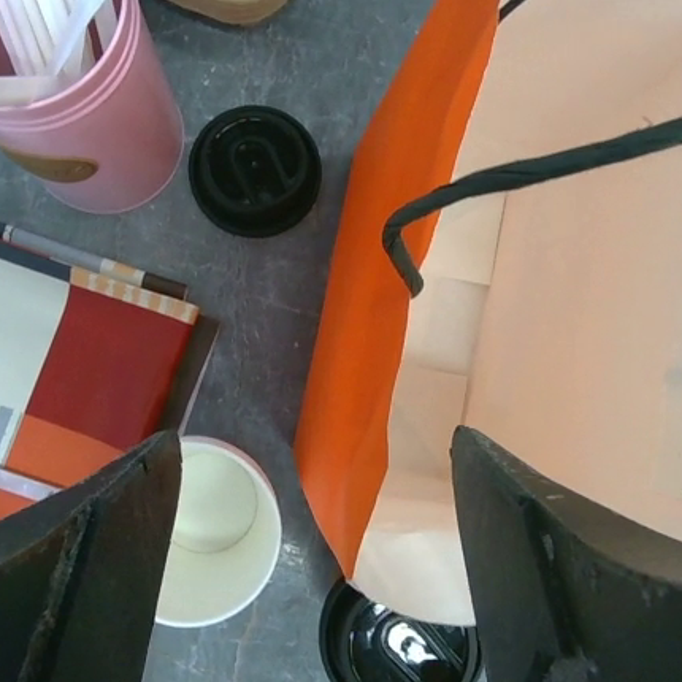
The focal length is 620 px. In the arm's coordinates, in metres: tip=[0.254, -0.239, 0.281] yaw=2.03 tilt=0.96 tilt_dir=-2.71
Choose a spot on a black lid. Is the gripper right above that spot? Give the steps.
Black lid: pixel (254, 159)
Spot straight below the gripper: (308, 422)
Error right in the image ~ -0.035 m
Error up in the image ~ 0.172 m
Image right, in the arm's axes = (cos(yaw), sin(yaw)) = (cos(2.03), sin(2.03)) = (-0.443, 0.896)
Image up, in the arm's axes = (-sin(yaw), cos(yaw)) = (-0.896, -0.443)
Move = error right * image right + error up * image up = -0.035 * (-0.443, 0.896) + 0.172 * (-0.896, -0.443) = (-0.139, -0.108) m
Goal = tip + move = (0.254, -0.239) + (-0.139, -0.108) = (0.115, -0.347) m
Distance to move = sqrt((-0.139)**2 + (-0.108)**2) = 0.176 m
Lined up (within 0.02 m)? 0.176 >= 0.02, so no
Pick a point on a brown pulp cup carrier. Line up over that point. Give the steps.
Brown pulp cup carrier: pixel (240, 3)
Spot straight below the gripper: (308, 422)
Error right in the image ~ -0.040 m
Error up in the image ~ 0.252 m
Image right, in the arm's axes = (cos(yaw), sin(yaw)) = (cos(2.03), sin(2.03)) = (-0.443, 0.896)
Image up, in the arm's axes = (-sin(yaw), cos(yaw)) = (-0.896, -0.443)
Move = error right * image right + error up * image up = -0.040 * (-0.443, 0.896) + 0.252 * (-0.896, -0.443) = (-0.208, -0.147) m
Goal = tip + move = (0.254, -0.239) + (-0.208, -0.147) = (0.046, -0.386) m
Distance to move = sqrt((-0.208)**2 + (-0.147)**2) = 0.255 m
Lined up already (within 0.02 m)? 0.255 >= 0.02, so no
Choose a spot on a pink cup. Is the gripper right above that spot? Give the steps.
Pink cup: pixel (102, 143)
Spot straight below the gripper: (308, 422)
Error right in the image ~ -0.107 m
Error up in the image ~ 0.147 m
Image right, in the arm's axes = (cos(yaw), sin(yaw)) = (cos(2.03), sin(2.03)) = (-0.443, 0.896)
Image up, in the arm's axes = (-sin(yaw), cos(yaw)) = (-0.896, -0.443)
Move = error right * image right + error up * image up = -0.107 * (-0.443, 0.896) + 0.147 * (-0.896, -0.443) = (-0.084, -0.161) m
Goal = tip + move = (0.254, -0.239) + (-0.084, -0.161) = (0.170, -0.400) m
Distance to move = sqrt((-0.084)**2 + (-0.161)**2) = 0.182 m
Lined up (within 0.02 m)? 0.182 >= 0.02, so no
